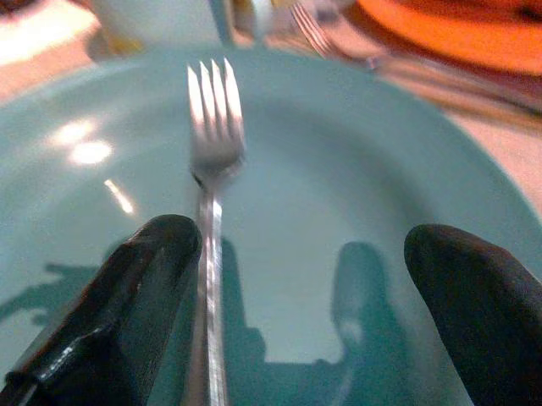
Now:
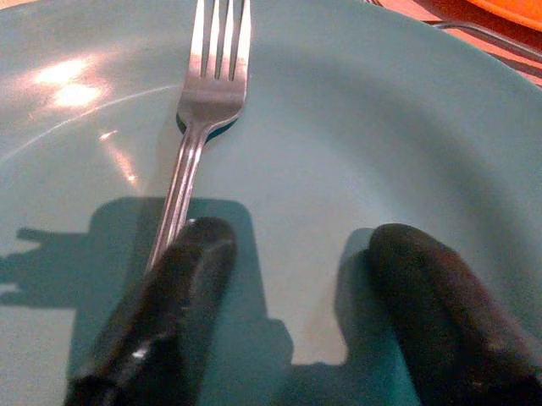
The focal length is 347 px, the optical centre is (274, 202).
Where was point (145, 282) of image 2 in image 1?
on the gripper
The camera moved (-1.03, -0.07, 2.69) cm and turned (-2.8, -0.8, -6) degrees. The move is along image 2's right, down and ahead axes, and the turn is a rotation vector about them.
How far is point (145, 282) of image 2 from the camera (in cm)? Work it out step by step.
Match in image 1: it moves with the camera, so can't triangulate
Depth by eye: about 6.9 cm
